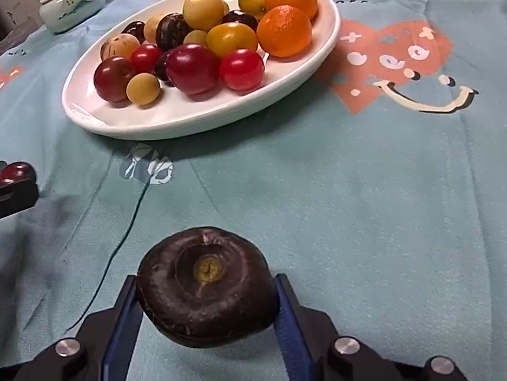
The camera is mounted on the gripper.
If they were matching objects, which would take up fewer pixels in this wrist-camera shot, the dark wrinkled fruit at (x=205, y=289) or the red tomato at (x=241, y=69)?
the red tomato
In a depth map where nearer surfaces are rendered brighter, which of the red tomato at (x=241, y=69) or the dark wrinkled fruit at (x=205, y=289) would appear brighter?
the dark wrinkled fruit
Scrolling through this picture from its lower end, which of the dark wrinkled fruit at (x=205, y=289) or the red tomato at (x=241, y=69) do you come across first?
the dark wrinkled fruit
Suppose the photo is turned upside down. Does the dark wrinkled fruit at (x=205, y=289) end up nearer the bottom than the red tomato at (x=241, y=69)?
no
